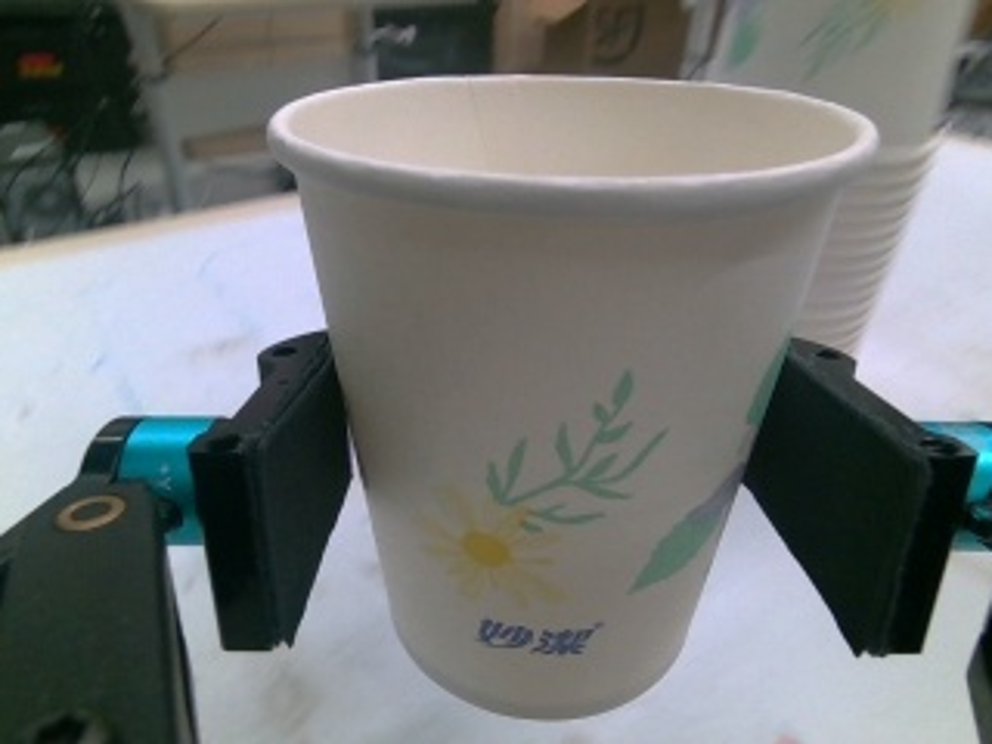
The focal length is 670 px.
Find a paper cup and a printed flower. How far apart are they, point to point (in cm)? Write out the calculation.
Paper cup: at (565, 252), depth ≈ 5.6 cm
Printed flower: at (488, 550), depth ≈ 7.9 cm
Offset across the image ≈ 3.2 cm
Depth offset = 7.9 − 5.6 = 2.3 cm
Straight-line distance = √(offset across the image² + depth offset²) = √(3.2² + 2.3²) = 3.9 cm
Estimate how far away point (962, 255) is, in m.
0.374
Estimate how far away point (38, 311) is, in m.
0.287
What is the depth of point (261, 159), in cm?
235.3
